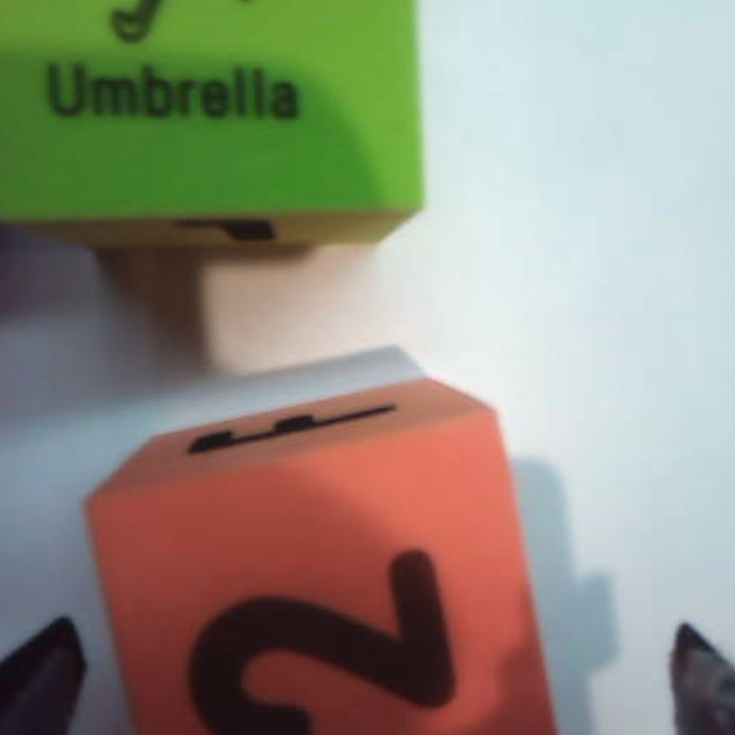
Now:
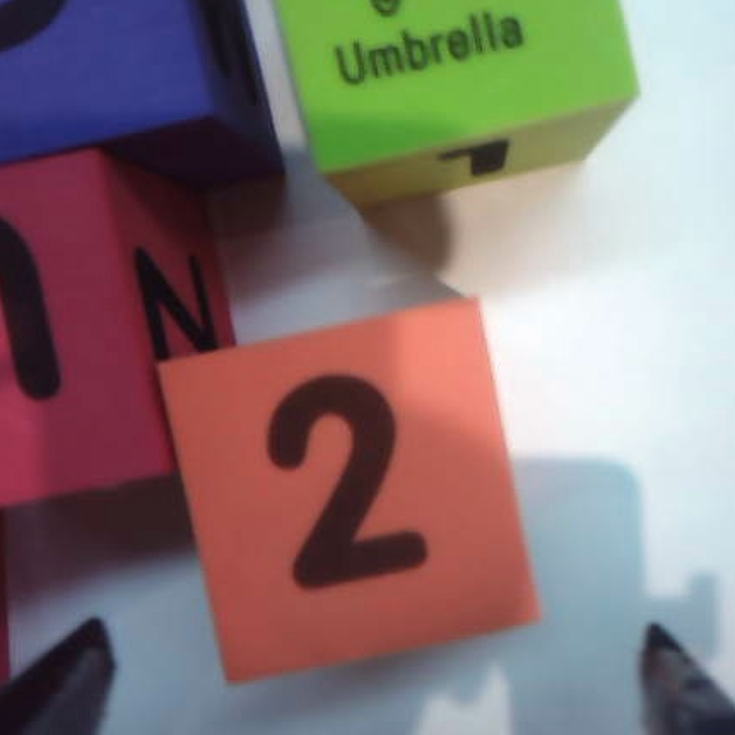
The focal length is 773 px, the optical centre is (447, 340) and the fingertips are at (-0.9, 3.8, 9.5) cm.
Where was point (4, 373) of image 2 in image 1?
out of view
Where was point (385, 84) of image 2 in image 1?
[108, 126]
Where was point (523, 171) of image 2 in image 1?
[303, 243]
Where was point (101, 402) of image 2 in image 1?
out of view
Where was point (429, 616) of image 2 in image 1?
out of view
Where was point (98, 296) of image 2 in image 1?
out of view
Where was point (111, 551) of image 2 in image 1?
out of view
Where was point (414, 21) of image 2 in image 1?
[163, 57]
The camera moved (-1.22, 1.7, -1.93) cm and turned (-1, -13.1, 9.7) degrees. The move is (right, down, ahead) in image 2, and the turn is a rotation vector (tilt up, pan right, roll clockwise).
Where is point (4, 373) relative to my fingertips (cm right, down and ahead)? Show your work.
In image 1: out of view, so can't triangulate
Depth by eye ≈ 11.7 cm
Right of the camera = (x - centre x) × depth / focal length = (4 - 447) × 11.7 / 773 = -6.7 cm
Down from the camera = (y - centre y) × depth / focal length = (373 - 340) × 11.7 / 773 = 0.5 cm
Offset = (right, down, depth) - fingertips = (-6.7, 0.5, 11.7) - (-0.9, 3.8, 9.5) = (-5.8, -3.3, 2.2) cm
Between the fingers? no
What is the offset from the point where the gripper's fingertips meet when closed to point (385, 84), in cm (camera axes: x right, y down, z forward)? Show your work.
In image 1: (108, 126)
Lens distortion: small
Without the rotation = (108, 126) rotated by (1, 13.1, -9.7) degrees = (272, 169)
Shift in x = 272 - 385 = -113 px
Pixels from centre = 272 - 447 = -175 px
Depth = (focal length × move right - pixels from centre × move ahead) / shift = (773 × (-1.22) - (-175) × (-1.93)) / (-113) = (-943.06 - 337.75) / (-113) = -1280.81 / (-113) = 11.3 cm
Right of the camera = (x - centre x) × depth / focal length = (385 - 447) × 11.3 / 773 = -0.9 cm
Down from the camera = (y - centre y) × depth / focal length = (84 - 340) × 11.3 / 773 = -3.7 cm
Offset = (right, down, depth) - fingertips = (-0.9, -3.7, 11.3) - (-0.9, 3.8, 9.5) = (0.0, -7.5, 1.8) cm
Between the fingers? no
